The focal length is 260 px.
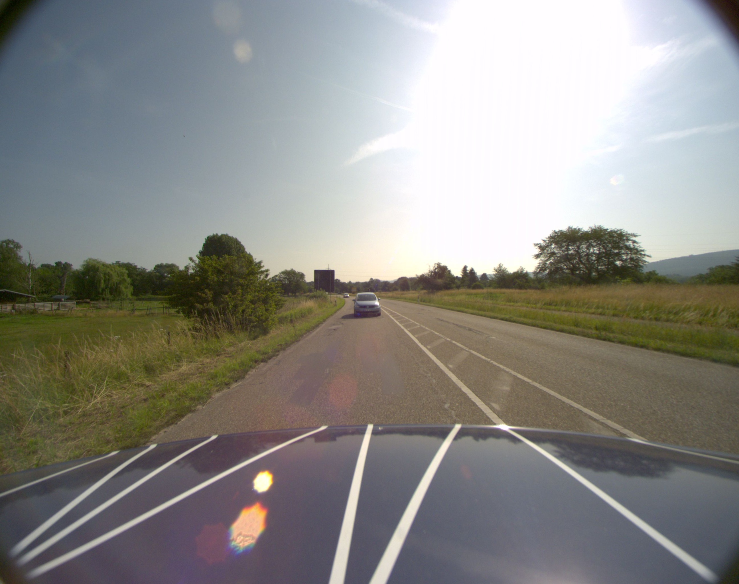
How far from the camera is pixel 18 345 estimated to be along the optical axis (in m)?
16.7

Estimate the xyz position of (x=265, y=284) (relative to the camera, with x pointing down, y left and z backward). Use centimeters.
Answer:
(-54, 539, -1320)

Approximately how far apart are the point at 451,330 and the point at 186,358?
8.85m

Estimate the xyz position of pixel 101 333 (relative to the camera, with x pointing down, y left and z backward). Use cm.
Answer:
(314, 2189, -2105)

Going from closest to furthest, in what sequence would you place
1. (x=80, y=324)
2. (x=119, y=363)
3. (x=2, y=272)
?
1. (x=119, y=363)
2. (x=80, y=324)
3. (x=2, y=272)

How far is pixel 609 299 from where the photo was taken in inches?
660

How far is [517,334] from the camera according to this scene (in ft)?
29.7

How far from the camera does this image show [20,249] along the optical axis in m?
53.6

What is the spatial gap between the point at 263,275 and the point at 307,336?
3.98m

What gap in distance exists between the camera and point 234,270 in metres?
11.1

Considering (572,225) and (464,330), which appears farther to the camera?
(572,225)

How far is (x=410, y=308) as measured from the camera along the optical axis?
75.5 feet

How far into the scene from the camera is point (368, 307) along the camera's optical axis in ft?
53.9

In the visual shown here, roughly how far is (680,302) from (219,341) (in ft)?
66.9

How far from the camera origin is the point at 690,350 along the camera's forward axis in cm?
684

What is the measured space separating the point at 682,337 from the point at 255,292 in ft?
48.9

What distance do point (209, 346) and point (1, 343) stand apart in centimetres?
2237

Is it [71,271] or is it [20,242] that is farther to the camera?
[71,271]

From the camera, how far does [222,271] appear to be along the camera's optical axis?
11790mm

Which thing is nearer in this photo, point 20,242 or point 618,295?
point 618,295

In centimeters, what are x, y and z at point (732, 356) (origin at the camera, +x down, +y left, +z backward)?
(143, -845, -607)

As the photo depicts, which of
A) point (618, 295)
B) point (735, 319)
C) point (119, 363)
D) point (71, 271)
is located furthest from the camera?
point (71, 271)

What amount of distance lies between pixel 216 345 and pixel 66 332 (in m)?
23.7
